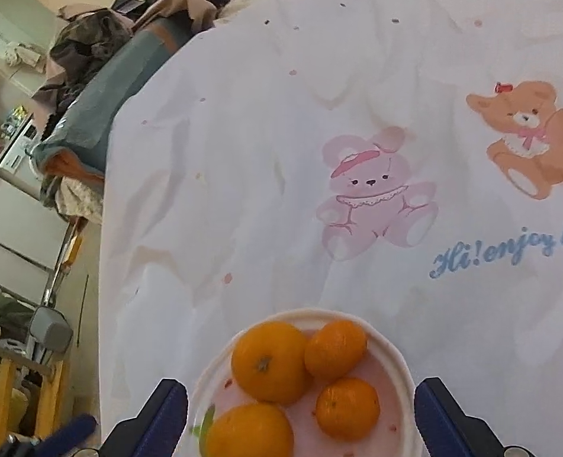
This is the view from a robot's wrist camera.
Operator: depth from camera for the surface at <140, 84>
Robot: 0.623 m
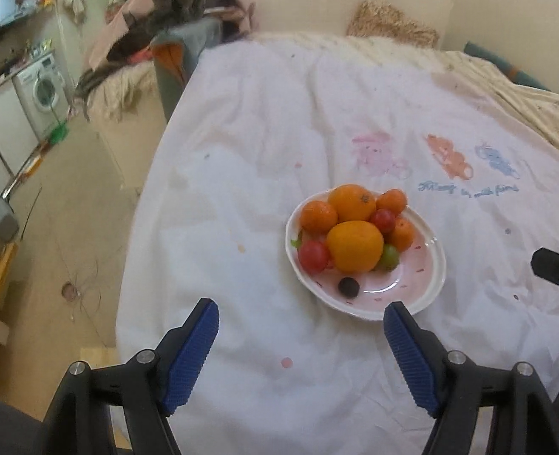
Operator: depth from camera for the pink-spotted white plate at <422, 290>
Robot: 0.257 m
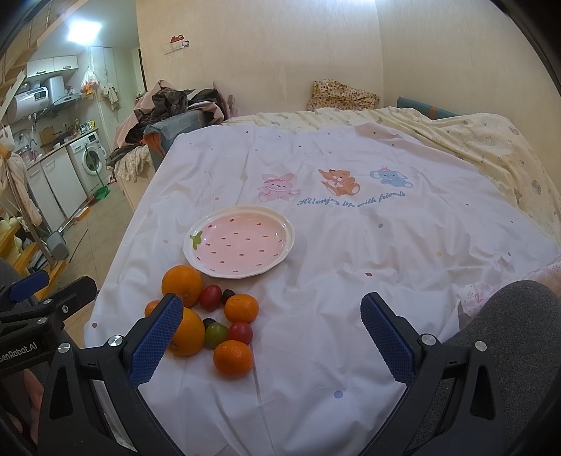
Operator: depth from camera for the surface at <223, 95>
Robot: 1.311 m
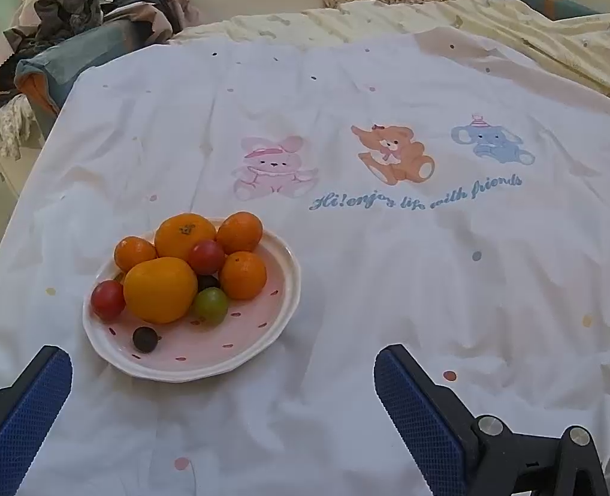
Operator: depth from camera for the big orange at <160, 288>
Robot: 0.279 m
